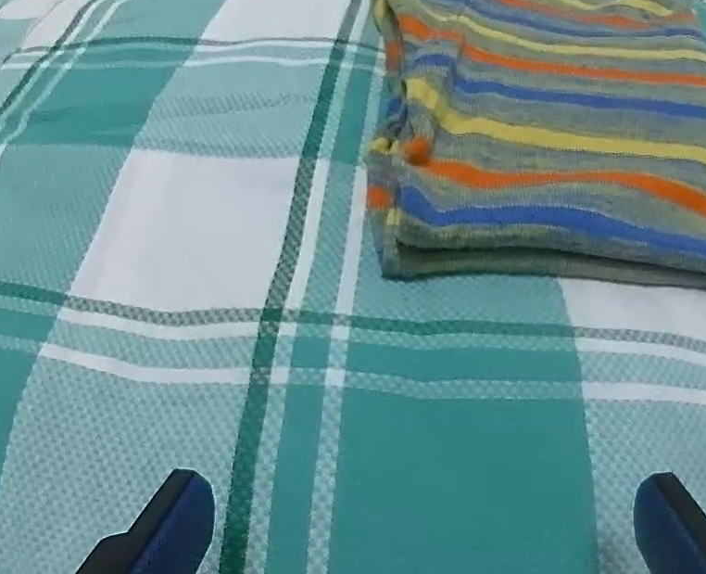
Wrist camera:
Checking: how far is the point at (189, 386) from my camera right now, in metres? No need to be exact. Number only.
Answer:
0.17
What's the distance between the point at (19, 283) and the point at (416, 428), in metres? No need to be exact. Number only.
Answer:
0.15
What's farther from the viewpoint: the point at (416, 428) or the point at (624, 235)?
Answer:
point at (624, 235)
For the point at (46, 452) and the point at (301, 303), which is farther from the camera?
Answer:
point at (301, 303)
